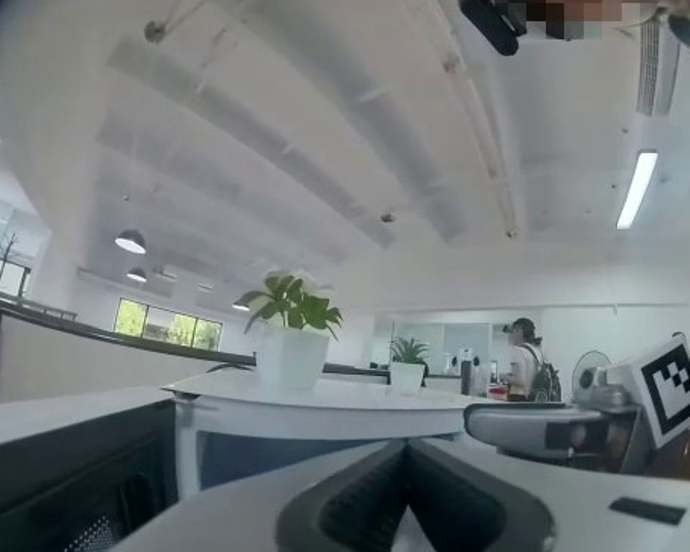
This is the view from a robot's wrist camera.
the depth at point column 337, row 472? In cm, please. About 6.3 centimeters.
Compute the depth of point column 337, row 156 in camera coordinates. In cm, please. 303.6 centimeters from the camera.
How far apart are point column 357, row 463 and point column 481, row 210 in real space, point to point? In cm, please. Close to 364.7 centimeters.
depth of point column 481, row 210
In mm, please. 2958 millimeters.
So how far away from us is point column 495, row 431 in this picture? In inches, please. Close to 4.4 inches.
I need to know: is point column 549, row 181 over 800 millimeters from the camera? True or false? True
